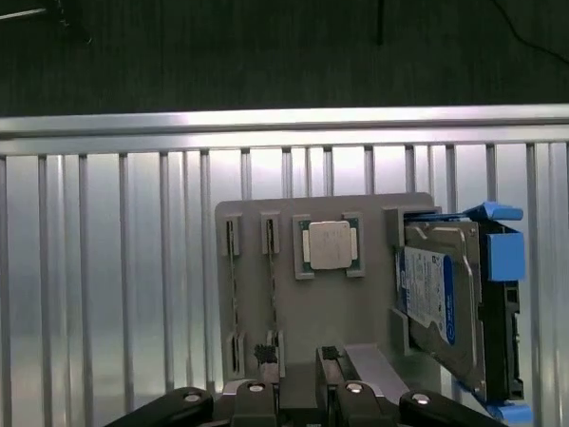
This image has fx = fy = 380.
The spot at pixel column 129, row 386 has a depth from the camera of 35.9 cm.
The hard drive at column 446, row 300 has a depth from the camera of 24.5 cm.
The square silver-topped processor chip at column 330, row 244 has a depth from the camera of 34.0 cm.
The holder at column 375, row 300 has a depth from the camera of 35.3 cm.
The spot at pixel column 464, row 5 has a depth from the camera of 125.9 cm.
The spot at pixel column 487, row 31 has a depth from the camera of 125.8 cm.
